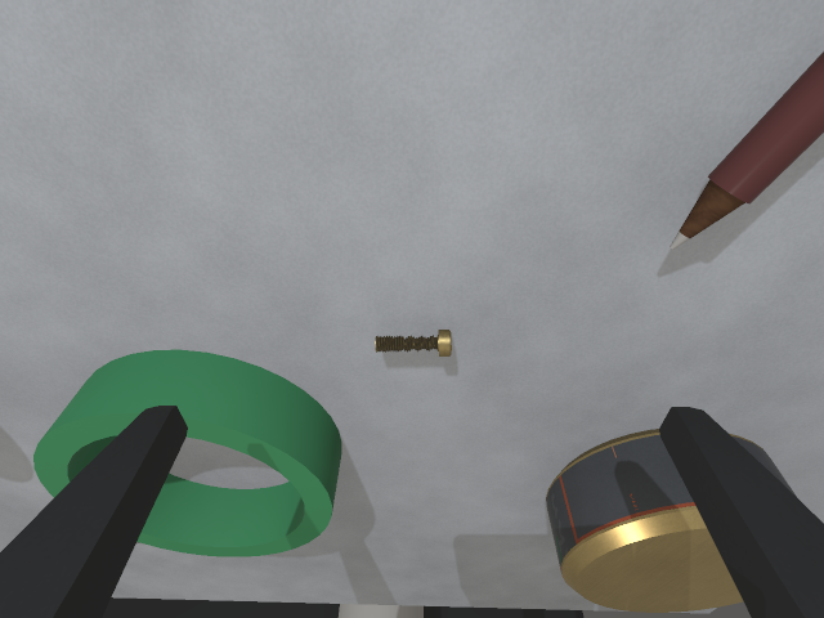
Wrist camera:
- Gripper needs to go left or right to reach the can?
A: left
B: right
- B: right
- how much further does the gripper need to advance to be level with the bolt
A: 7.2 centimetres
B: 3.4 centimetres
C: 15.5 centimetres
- B: 3.4 centimetres
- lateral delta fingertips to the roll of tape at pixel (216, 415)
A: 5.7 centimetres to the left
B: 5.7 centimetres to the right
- A: 5.7 centimetres to the left
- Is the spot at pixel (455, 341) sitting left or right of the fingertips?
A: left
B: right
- B: right
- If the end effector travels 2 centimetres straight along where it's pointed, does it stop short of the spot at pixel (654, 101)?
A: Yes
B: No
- A: Yes
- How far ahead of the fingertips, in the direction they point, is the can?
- 0.6 centimetres.
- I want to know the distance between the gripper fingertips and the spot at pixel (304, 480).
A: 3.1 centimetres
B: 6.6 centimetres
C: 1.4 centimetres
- B: 6.6 centimetres
